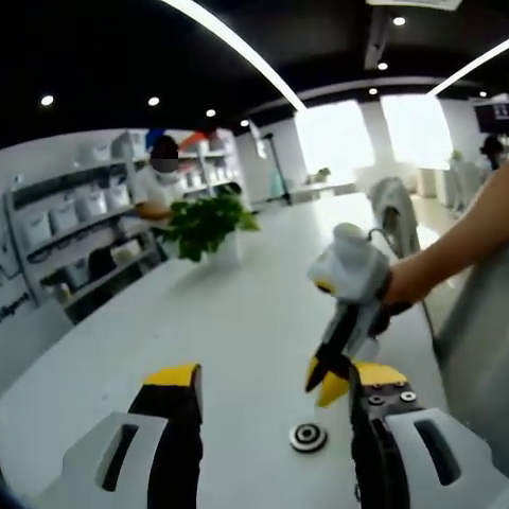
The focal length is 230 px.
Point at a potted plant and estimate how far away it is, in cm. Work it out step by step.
Position in the image: (205, 225)
Endpoints: (206, 253), (214, 197)
Apparent span = sqrt((214 - 206)^2 + (253 - 197)^2) = 57 px
Physical span: about 20.4 cm
Distance = focal length * physical span / apparent span = 230 * 20.4 / 57 = 82.3 cm
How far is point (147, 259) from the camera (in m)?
2.602
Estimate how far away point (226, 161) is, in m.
4.139
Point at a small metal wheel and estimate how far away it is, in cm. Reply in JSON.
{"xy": [309, 437], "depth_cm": 19.4}
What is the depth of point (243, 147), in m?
4.835
